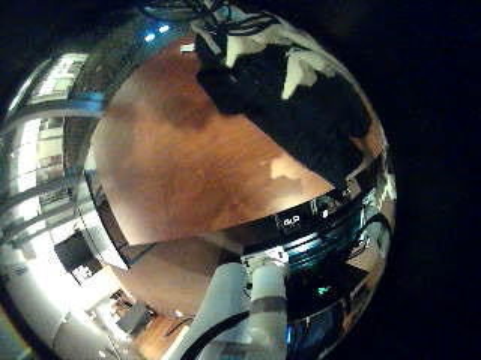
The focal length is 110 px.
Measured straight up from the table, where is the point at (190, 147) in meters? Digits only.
0.000
